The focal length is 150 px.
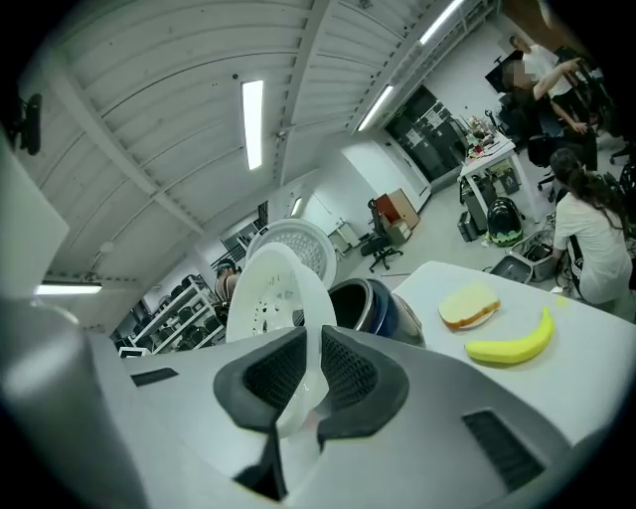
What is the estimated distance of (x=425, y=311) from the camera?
14.31 inches

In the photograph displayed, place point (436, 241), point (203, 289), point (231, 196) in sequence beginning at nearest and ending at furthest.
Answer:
point (436, 241) < point (203, 289) < point (231, 196)

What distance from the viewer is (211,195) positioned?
89.59 inches

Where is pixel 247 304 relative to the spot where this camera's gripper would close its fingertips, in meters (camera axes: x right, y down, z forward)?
(-0.091, 0.024, 0.097)

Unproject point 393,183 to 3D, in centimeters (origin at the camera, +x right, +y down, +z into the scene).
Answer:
(190.5, -167.3, 324.0)

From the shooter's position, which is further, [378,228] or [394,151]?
[394,151]

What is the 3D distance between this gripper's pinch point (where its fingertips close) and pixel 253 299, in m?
0.126

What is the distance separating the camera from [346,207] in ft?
12.933

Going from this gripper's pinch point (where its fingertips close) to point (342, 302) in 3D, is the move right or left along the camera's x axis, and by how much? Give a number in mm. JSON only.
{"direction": "right", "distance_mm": 77}

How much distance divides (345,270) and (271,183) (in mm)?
2746

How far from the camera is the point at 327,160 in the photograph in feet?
11.132

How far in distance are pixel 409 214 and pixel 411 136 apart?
270.3 centimetres

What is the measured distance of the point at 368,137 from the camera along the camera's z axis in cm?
340.0

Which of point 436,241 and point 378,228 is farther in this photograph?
point 378,228

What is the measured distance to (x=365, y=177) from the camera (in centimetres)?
301.0

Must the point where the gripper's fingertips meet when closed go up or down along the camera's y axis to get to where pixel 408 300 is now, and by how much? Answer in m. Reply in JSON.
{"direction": "down", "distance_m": 0.116}

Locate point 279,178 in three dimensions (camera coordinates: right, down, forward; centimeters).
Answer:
(-79.2, -166.2, 315.3)

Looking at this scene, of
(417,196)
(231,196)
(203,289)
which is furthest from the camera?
(417,196)

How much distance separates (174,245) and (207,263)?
0.883 meters

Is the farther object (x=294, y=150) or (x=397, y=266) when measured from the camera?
(x=294, y=150)

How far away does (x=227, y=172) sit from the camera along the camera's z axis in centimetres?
211.0

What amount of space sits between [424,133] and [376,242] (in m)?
3.768

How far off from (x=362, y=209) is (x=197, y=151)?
343.5 cm

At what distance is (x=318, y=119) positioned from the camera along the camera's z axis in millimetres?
2303

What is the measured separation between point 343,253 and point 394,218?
1.949 metres

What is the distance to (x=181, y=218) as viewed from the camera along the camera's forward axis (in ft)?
6.201

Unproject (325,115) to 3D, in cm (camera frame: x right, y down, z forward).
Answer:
(20.7, -264.6, 232.6)
